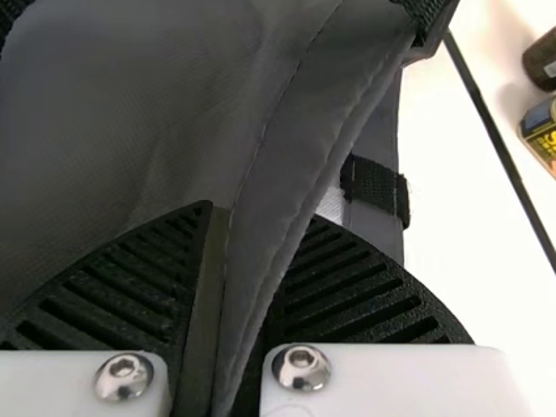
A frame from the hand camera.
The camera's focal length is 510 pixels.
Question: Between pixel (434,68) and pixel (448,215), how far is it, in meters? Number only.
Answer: 0.152

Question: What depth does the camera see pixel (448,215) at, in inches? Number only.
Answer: 17.8

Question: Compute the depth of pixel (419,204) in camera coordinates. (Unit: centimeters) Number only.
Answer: 44.1

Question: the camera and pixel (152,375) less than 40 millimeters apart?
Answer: No

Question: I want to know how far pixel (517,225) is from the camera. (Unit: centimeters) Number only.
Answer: 48.8

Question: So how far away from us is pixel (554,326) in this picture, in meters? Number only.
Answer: 0.475

